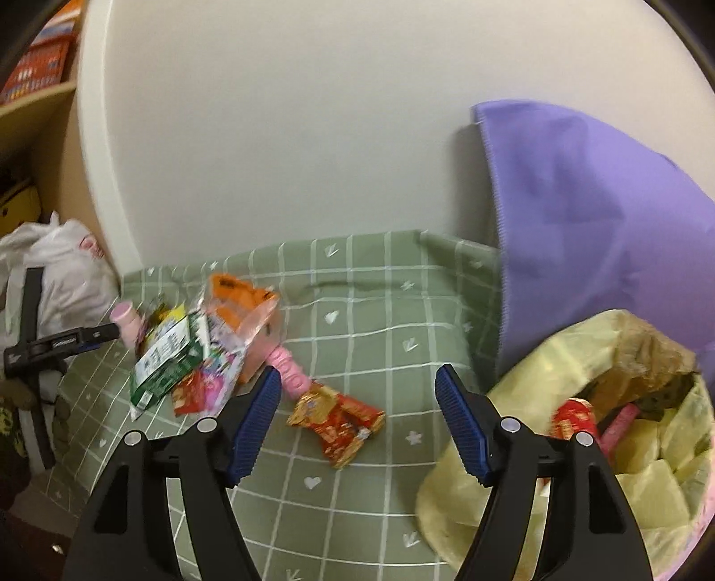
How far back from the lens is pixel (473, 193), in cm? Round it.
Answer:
Looks like 31 cm.
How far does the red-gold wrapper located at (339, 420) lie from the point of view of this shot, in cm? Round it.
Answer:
Around 25 cm.
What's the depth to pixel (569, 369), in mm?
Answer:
It's about 139 mm away.
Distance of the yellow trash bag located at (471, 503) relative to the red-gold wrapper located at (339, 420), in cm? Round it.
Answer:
Approximately 16 cm.
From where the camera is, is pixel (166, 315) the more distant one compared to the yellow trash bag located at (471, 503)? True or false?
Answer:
True.
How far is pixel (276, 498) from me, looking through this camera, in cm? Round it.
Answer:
It's about 20 cm away.
